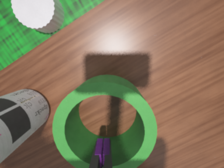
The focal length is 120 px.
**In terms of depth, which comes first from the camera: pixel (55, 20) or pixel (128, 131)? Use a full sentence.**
In the comparison between pixel (55, 20) and pixel (128, 131), the closer to the camera is pixel (55, 20).

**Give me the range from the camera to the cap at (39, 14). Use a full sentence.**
The image puts the cap at (39, 14) at a depth of 11.9 cm.

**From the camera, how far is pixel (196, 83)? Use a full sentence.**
Relative to the camera, pixel (196, 83) sits at a depth of 15.3 cm.

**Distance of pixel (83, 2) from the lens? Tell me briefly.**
The camera depth at pixel (83, 2) is 13.7 cm.

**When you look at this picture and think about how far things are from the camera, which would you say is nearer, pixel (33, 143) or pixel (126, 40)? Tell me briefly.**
Depth-wise, of pixel (33, 143) and pixel (126, 40), the nearer is pixel (126, 40).

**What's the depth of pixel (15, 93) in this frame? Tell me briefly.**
Along the camera's viewing axis, pixel (15, 93) is 13.6 cm out.

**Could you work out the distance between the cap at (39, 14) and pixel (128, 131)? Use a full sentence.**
The actual distance between the cap at (39, 14) and pixel (128, 131) is close to 16.5 cm.

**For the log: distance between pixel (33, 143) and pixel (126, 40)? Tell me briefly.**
As the crow flies, pixel (33, 143) to pixel (126, 40) is 18.9 cm.

